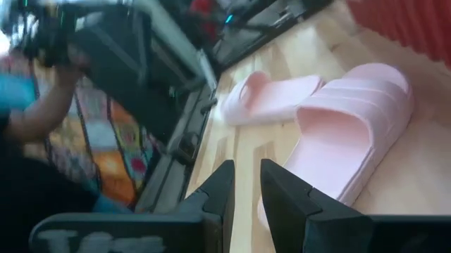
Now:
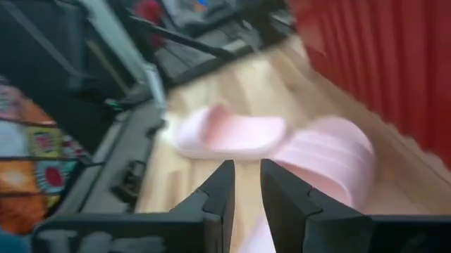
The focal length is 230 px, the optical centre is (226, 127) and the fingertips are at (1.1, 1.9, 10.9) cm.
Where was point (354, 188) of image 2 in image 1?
[376, 120]
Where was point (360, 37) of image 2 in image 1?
out of view
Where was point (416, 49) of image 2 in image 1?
out of view
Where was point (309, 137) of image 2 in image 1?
[336, 83]
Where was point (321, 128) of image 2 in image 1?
[353, 75]
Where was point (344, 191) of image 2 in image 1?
[364, 125]
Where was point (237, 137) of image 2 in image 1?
[275, 100]
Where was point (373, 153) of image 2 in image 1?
[407, 90]
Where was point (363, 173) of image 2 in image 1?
[390, 107]
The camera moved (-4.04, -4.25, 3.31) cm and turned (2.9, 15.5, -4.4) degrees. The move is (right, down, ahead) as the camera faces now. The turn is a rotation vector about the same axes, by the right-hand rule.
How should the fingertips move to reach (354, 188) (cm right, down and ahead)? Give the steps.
Same point in image 1: (376, 120)
Lens distortion: small
Corrected for the turn = (376, 120) rotated by (-2.9, -15.5, 4.4) degrees = (299, 140)
Shift in x = 299 - 354 = -55 px
Pixels from centre = 299 - 226 = 73 px
Depth = (focal length × move right - pixels from centre × move ahead) / shift = (230 × (-4.04) - 73 × 3.31) / (-55) = (-929.2 - 241.63) / (-55) = -1170.83 / (-55) = 21.3 cm
Right of the camera ≈ 12.0 cm
Down from the camera ≈ 5.7 cm
Offset = (right, down, depth) - fingertips = (12.0, 5.7, 21.3) - (1.1, 1.9, 10.9) = (10.9, 3.8, 10.4) cm
Is that point where the fingertips would close? no
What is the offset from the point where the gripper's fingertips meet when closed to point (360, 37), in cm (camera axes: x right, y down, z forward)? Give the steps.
Same point in image 1: out of view, so can't triangulate
Depth by eye ≈ 26.4 cm
Right of the camera ≈ 15.6 cm
Down from the camera ≈ -10.5 cm
Offset = (right, down, depth) - fingertips = (15.6, -10.5, 26.4) - (1.1, 1.9, 10.9) = (14.5, -12.4, 15.5) cm
Is that point where the fingertips would close? no
